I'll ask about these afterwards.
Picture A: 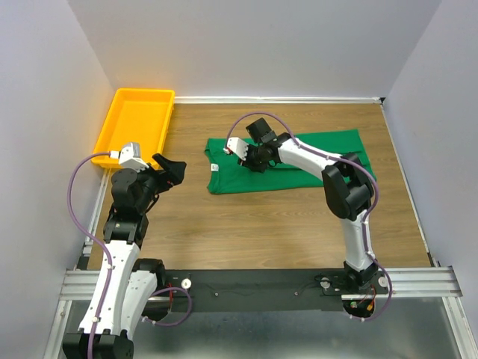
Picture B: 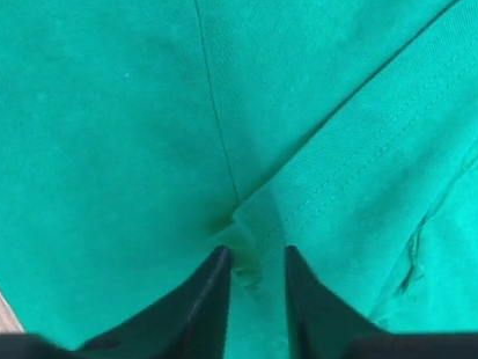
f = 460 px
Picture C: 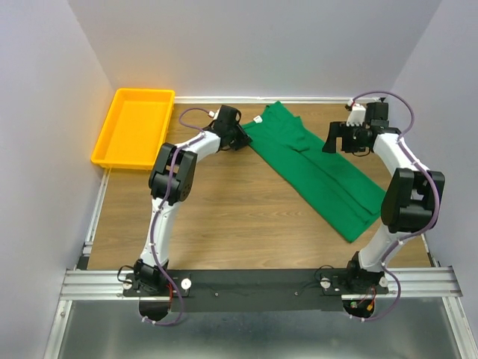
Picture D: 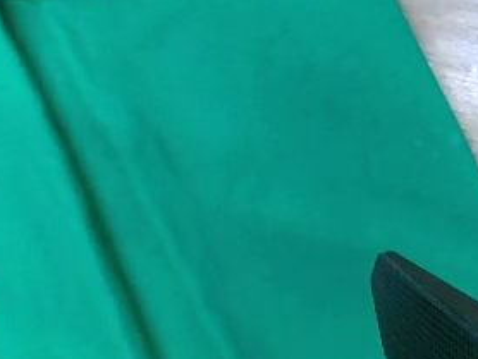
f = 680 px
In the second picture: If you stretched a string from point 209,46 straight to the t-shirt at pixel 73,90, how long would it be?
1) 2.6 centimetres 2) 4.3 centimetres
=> 2) 4.3 centimetres
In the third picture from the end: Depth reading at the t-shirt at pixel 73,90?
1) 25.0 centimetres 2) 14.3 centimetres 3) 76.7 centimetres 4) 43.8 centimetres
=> 2) 14.3 centimetres
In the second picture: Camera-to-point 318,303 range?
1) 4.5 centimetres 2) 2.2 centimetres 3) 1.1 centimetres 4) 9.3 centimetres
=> 4) 9.3 centimetres
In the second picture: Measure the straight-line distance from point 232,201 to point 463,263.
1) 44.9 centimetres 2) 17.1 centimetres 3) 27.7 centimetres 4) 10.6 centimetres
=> 4) 10.6 centimetres
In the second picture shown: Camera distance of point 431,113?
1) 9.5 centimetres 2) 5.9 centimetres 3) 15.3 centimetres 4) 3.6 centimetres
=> 3) 15.3 centimetres
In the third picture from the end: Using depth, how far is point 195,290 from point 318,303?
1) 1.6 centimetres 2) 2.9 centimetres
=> 2) 2.9 centimetres
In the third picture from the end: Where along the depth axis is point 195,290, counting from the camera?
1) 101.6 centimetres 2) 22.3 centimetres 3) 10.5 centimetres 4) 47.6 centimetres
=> 3) 10.5 centimetres
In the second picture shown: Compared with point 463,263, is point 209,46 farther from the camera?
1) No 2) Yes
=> 1) No
